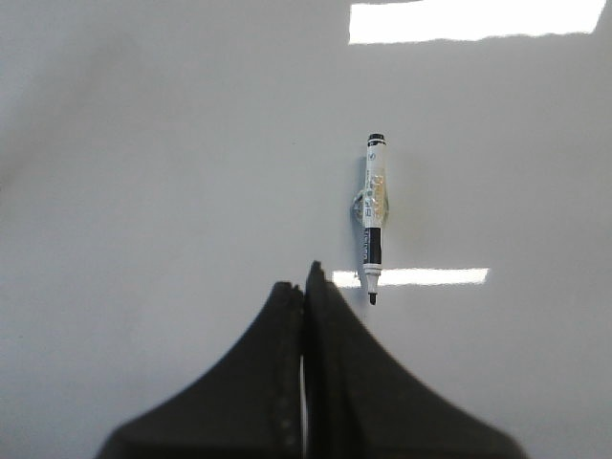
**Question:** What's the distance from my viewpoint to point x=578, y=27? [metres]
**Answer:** 0.434

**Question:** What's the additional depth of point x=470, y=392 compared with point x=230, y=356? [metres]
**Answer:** 0.271

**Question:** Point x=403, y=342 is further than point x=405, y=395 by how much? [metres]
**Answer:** 0.293

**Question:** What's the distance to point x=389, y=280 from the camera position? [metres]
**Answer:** 0.375

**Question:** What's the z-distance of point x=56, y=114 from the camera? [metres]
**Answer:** 0.401

